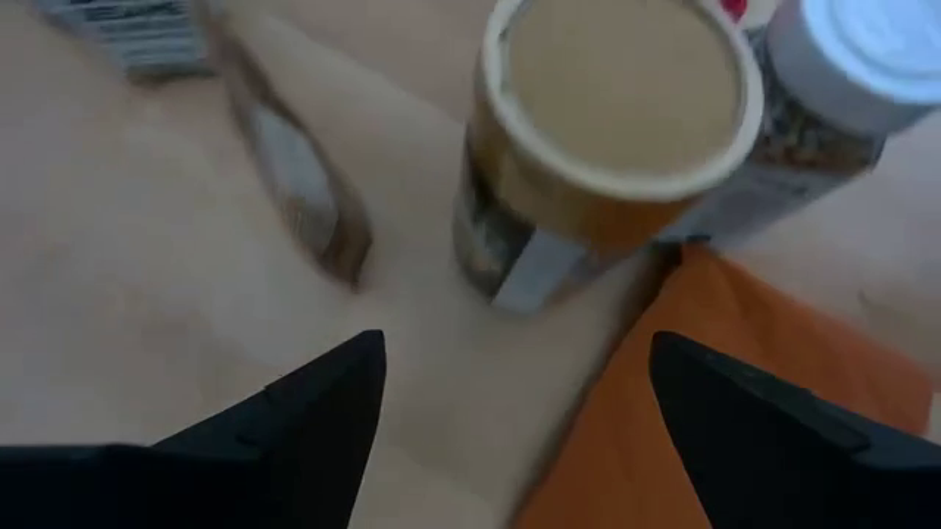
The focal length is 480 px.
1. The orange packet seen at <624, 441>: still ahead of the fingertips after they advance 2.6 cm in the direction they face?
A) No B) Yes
B
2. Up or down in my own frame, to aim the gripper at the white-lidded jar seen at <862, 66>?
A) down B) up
B
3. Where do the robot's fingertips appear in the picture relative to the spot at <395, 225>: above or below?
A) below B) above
A
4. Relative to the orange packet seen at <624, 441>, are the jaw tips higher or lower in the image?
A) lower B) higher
B
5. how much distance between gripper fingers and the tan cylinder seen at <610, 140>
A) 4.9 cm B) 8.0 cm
A
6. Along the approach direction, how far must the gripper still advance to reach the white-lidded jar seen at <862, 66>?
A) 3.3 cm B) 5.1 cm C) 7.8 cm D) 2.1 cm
D
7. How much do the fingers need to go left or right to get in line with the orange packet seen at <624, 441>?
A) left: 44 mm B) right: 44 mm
B
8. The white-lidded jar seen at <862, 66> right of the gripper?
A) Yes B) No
A
